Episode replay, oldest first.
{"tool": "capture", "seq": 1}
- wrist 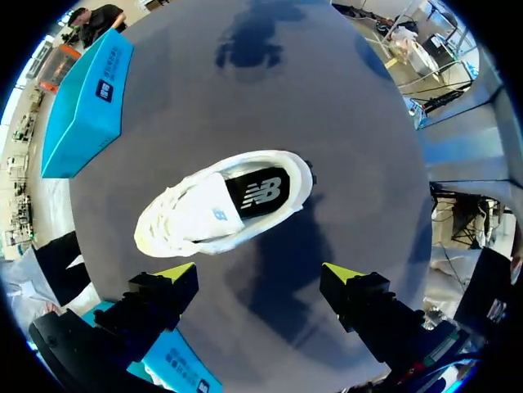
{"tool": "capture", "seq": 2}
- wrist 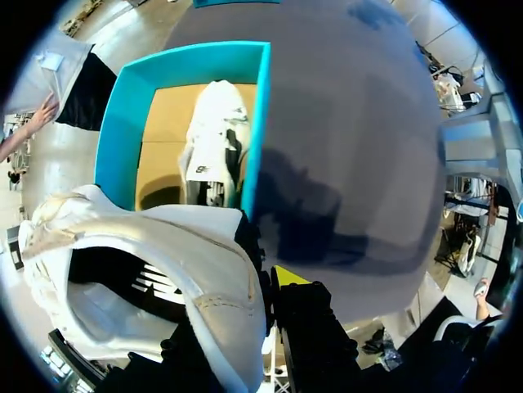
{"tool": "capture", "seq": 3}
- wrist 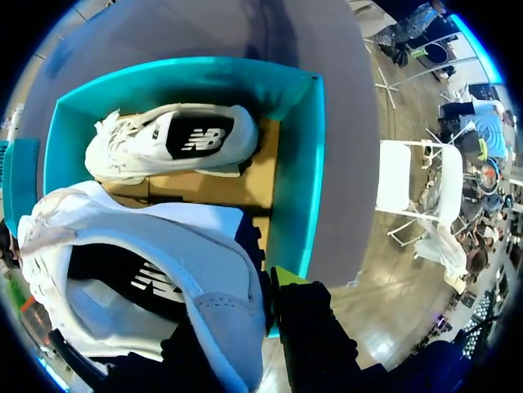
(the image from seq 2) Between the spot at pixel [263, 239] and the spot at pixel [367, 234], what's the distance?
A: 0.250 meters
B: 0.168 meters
A

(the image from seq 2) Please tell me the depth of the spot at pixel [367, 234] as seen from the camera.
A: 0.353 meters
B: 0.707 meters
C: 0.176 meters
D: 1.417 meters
A

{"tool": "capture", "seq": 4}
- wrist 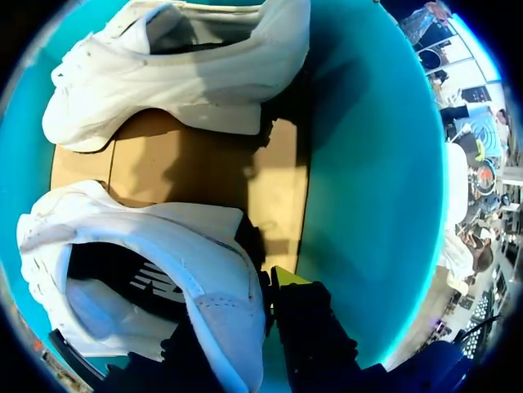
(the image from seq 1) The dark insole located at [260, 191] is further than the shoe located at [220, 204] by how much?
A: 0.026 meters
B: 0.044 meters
B

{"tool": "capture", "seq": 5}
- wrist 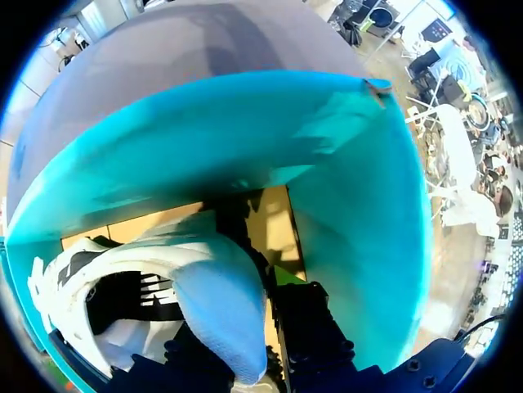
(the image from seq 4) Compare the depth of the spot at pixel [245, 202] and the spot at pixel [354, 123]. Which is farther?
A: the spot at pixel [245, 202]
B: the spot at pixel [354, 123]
A

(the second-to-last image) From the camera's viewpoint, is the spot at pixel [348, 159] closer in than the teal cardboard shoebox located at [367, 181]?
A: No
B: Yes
A

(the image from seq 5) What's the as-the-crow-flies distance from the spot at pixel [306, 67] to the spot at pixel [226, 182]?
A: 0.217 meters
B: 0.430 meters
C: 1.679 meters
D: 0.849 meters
A

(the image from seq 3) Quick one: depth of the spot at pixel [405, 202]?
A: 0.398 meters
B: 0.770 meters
B

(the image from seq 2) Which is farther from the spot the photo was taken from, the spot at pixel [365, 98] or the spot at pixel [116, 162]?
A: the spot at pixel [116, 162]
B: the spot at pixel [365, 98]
B

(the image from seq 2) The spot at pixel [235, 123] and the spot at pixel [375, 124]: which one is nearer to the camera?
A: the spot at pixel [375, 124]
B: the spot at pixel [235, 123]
B

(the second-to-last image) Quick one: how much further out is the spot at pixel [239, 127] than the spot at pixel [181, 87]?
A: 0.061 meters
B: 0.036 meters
A

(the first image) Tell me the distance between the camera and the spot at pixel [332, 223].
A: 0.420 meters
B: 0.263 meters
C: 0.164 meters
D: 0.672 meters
B

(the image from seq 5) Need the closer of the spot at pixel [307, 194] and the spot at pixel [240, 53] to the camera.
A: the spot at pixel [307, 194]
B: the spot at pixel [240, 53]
A

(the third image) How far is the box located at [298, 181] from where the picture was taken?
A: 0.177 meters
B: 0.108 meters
A

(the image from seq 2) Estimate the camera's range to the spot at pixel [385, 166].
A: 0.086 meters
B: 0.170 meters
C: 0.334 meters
C

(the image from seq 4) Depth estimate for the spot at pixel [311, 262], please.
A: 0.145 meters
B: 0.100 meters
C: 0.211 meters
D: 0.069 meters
A

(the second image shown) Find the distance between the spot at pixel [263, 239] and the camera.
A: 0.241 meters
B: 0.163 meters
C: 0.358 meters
C

